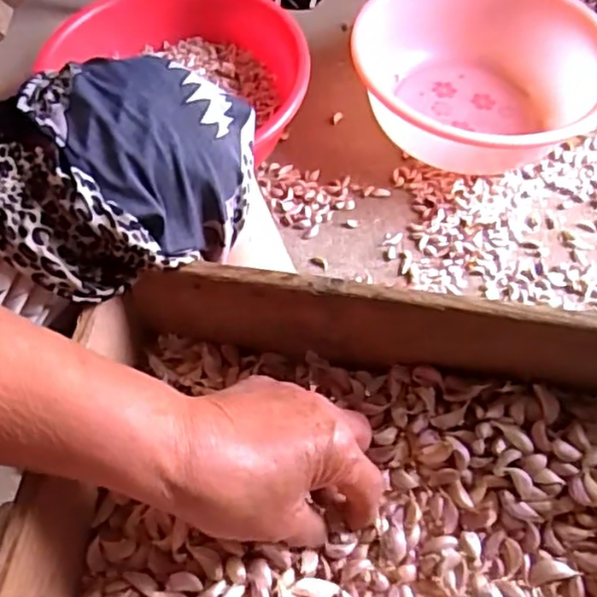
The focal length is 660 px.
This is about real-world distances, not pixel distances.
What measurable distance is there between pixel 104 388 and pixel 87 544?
0.137 m

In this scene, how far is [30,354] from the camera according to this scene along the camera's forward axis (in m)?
0.285

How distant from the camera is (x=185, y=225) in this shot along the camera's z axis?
37.4 centimetres

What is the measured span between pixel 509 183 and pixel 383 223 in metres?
0.193

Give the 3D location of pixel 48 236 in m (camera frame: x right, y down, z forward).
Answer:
(-0.128, -0.032, 0.329)

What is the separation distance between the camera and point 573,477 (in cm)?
39.8

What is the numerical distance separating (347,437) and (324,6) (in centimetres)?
102.0

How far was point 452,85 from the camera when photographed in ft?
3.390

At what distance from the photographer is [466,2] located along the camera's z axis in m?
1.009

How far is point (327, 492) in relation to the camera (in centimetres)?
40.4

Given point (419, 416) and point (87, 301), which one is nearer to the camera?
point (87, 301)

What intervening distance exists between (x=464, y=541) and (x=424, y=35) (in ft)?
2.784

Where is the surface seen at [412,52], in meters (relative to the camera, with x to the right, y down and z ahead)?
(0.180, -0.387, 1.036)

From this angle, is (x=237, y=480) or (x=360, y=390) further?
(x=360, y=390)

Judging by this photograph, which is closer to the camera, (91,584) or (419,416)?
(91,584)

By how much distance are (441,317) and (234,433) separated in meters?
0.133

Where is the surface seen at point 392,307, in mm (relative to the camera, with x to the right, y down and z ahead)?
(52, 5, 373)

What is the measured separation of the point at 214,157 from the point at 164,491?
184mm

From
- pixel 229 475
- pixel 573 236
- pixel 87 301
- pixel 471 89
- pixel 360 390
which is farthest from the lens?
pixel 471 89

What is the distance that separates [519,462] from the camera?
401 millimetres

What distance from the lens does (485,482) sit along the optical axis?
40.9 centimetres

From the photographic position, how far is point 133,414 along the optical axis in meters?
0.298

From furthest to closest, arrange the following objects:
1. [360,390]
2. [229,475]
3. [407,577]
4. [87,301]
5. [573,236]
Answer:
[573,236]
[360,390]
[407,577]
[87,301]
[229,475]
